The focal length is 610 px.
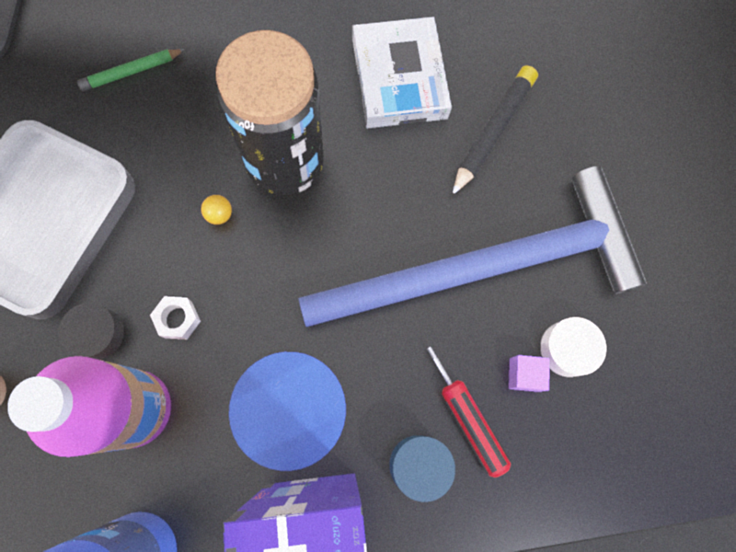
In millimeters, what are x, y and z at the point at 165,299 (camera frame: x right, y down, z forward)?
(-167, 19, 503)

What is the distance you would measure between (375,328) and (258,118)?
0.205 m

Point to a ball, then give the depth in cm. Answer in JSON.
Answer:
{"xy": [216, 209], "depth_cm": 51.5}

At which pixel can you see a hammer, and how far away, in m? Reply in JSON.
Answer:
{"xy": [499, 259], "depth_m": 0.514}

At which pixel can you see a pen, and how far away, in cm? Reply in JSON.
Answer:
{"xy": [128, 69], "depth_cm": 55.8}

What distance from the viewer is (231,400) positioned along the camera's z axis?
500mm

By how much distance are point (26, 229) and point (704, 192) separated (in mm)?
606

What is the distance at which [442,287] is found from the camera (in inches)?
20.26

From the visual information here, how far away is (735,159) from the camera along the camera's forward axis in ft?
1.875

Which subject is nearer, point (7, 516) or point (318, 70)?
point (7, 516)

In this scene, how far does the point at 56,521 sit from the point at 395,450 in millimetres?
270

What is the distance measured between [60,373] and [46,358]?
153 mm

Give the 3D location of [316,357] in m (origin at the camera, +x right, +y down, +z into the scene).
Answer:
(-0.044, 0.069, 0.514)

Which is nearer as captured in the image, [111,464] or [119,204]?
[111,464]

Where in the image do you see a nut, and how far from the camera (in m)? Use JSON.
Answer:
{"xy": [164, 312], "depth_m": 0.507}

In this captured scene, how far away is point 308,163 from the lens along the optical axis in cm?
49.8

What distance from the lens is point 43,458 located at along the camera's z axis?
1.600 feet

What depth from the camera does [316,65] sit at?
57.7 centimetres

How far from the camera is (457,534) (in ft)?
1.598

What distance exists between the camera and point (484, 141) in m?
0.547

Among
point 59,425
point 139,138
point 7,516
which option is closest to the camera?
point 59,425
